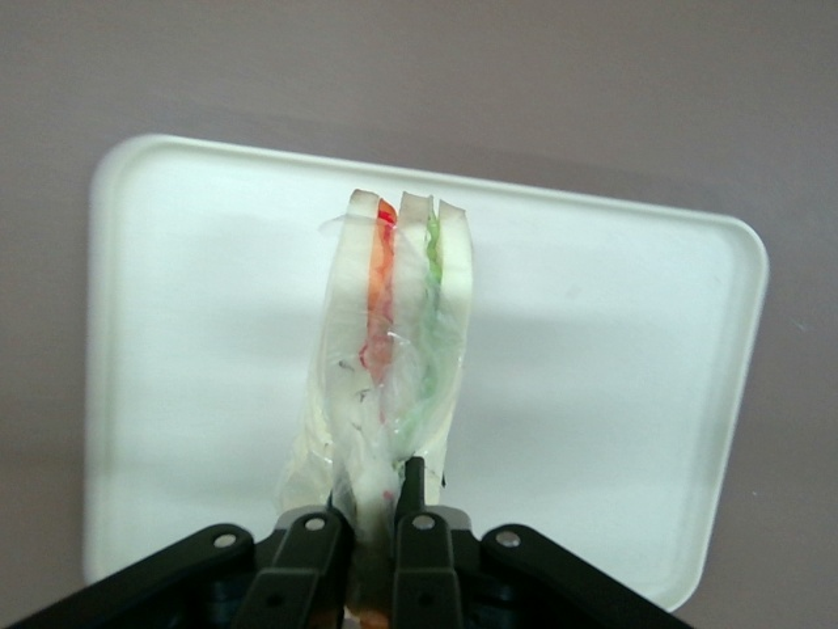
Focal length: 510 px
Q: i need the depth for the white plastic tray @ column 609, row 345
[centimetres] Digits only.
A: 31.5
